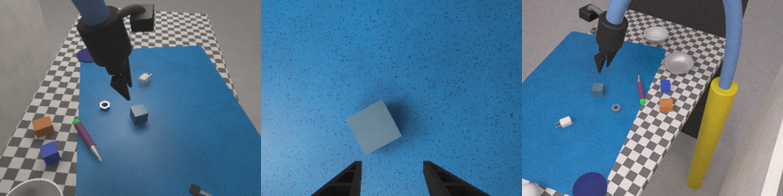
Operator: Next, the distance between the block at pixel (374, 127) and the surface at (310, 9).
(1) 0.145 meters
(2) 0.069 meters
(3) 0.303 meters
Robot: 1
Operator: From where this photo was taken, how far away is the block at pixel (374, 127)?
(1) 0.390 meters
(2) 0.144 meters
(3) 0.237 meters
(4) 0.087 meters
Robot: 3
Operator: Could you estimate how far the surface at (308, 36) is from the camera?
(1) 0.286 meters
(2) 0.901 meters
(3) 0.507 meters
Robot: 1
Operator: Has the surface at (375, 80) got more than 0.1 meters of space between it and the camera?
(1) No
(2) Yes
Robot: 2
Operator: What's the distance to the surface at (498, 113) from the camera position?
(1) 1.111 meters
(2) 0.689 meters
(3) 0.428 meters
(4) 0.265 meters
Robot: 4
Operator: What's the camera depth reading for the surface at (341, 134)?
(1) 0.456 meters
(2) 0.272 meters
Robot: 2
